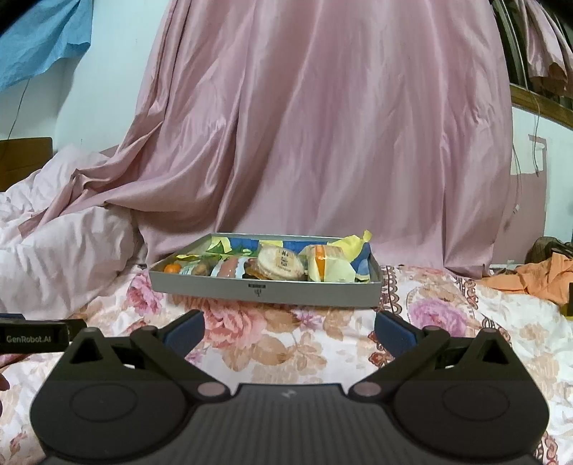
Prompt: Depth check: is pixel (281, 135) in front of pixel (125, 262) from the camera's point of view?
Response: nope

Prompt: Now determine: pixel (338, 98) or pixel (260, 200), which is farther from the camera? Reply in plain English.
Response: The more distant is pixel (260, 200).

Prompt: What's the camera depth reading for pixel (240, 51)? Roughly is fine. Reply in plain English.
Response: About 57 centimeters.

Prompt: Pixel (195, 288) or pixel (256, 96): which one is nearer the camera? Reply in plain English.
Response: Going with pixel (195, 288).

Prompt: What's the distance between pixel (240, 51) and pixel (195, 288)? Roughly is fine. Reply in plain English.
Response: Around 64 centimeters.

